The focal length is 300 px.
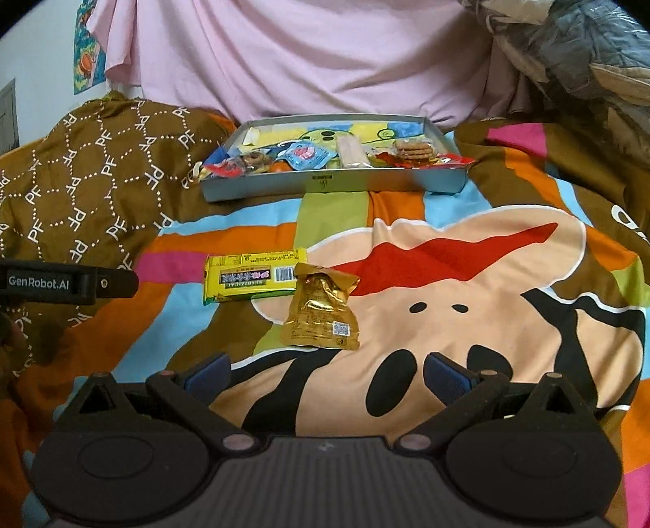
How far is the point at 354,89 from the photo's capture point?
0.492 metres

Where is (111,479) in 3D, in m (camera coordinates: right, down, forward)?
(-0.039, 0.036, 0.035)

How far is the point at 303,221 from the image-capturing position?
1.101 ft

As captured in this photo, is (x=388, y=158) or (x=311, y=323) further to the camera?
(x=388, y=158)

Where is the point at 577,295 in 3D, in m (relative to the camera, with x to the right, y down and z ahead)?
(0.196, 0.011, 0.176)

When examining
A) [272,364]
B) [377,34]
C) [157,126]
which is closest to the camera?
[272,364]

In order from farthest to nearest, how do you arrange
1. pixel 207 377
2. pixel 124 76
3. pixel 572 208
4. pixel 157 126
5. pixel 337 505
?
pixel 124 76 → pixel 157 126 → pixel 572 208 → pixel 207 377 → pixel 337 505

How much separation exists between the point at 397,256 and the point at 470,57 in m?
0.521

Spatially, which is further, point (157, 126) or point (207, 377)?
point (157, 126)

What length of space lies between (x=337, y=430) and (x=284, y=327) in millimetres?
101

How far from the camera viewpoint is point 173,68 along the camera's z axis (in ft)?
1.544

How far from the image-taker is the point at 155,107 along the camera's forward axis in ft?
1.326

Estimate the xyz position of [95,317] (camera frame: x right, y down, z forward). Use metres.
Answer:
(-0.245, 0.037, 0.248)

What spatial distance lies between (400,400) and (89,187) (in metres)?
0.500

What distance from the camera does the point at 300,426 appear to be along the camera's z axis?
171 mm

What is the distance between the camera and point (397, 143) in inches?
13.70

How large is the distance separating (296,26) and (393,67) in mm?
210

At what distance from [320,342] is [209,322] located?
11.5 centimetres

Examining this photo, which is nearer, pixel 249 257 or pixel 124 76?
pixel 249 257

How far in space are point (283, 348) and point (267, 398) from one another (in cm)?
4.8

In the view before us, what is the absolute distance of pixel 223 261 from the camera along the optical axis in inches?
11.97

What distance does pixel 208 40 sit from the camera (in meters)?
0.430

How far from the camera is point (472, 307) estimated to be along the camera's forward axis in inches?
8.71
